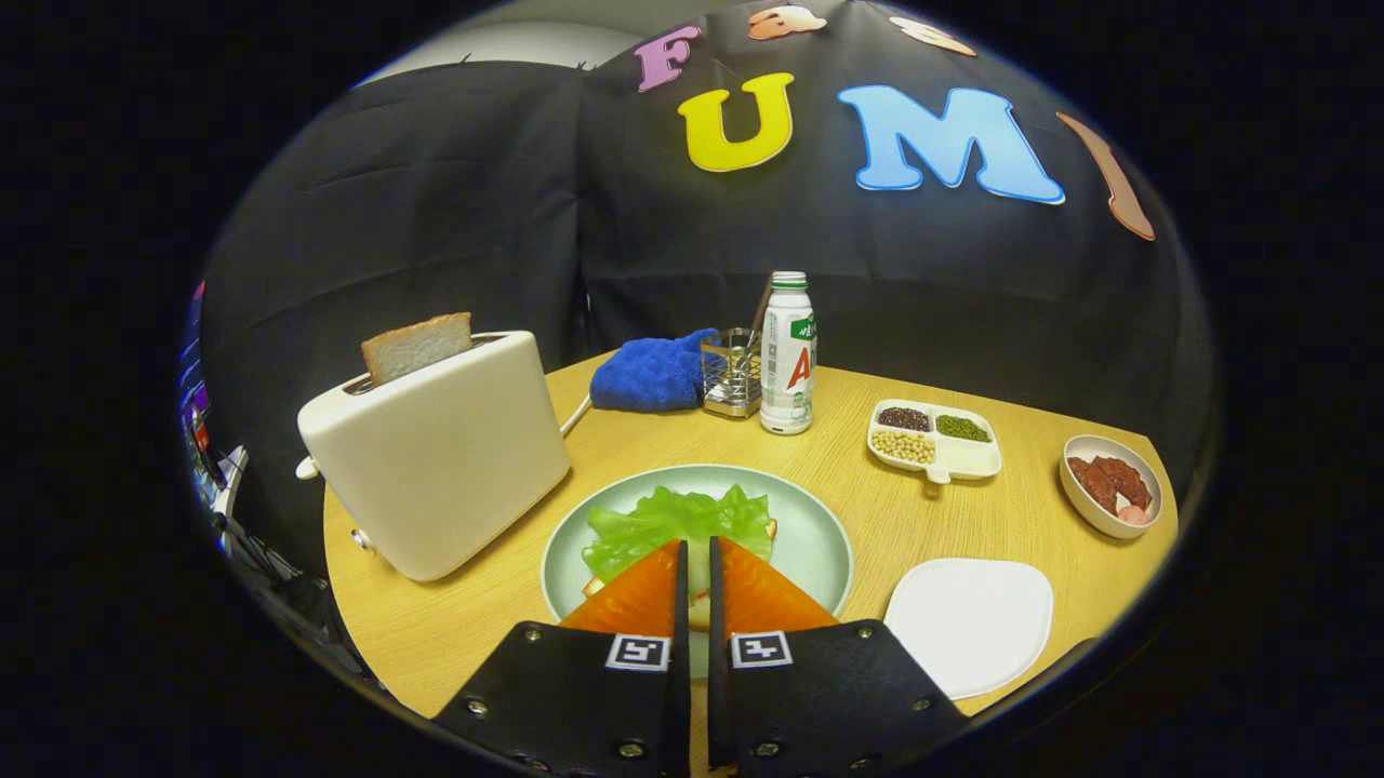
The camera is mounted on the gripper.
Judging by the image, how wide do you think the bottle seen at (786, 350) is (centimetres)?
6.4 cm.
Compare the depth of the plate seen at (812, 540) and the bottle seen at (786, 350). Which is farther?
The bottle.
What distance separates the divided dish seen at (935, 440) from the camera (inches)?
13.6 in.
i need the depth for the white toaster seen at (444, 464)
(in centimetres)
19.8 cm.
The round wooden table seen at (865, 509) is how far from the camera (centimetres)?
28.5 cm.
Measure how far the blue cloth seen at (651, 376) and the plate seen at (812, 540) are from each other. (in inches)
13.9 in.
